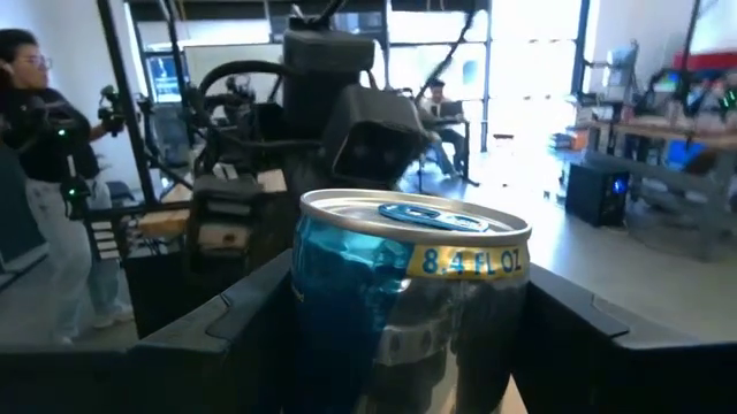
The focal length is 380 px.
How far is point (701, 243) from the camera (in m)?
2.92
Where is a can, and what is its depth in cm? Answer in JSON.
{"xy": [410, 263], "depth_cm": 6.9}
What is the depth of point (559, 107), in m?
4.29
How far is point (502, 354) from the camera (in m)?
0.08
